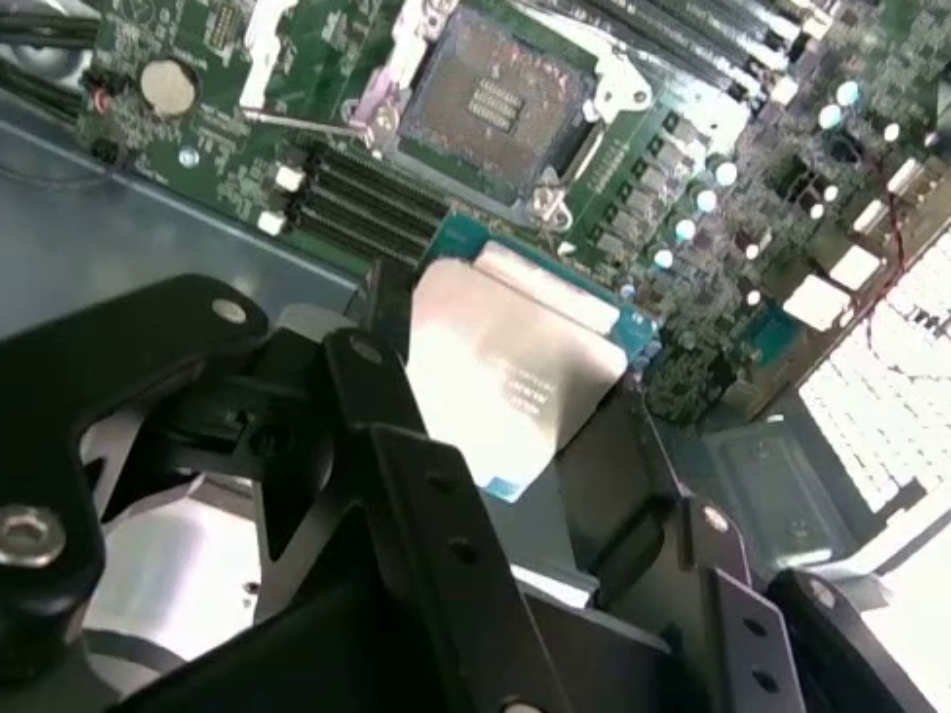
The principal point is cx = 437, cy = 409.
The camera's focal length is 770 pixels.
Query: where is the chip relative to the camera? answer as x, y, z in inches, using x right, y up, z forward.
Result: (0.9, 4.6, 11.5)
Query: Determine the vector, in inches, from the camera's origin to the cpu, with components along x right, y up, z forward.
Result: (0.6, 0.3, 5.8)
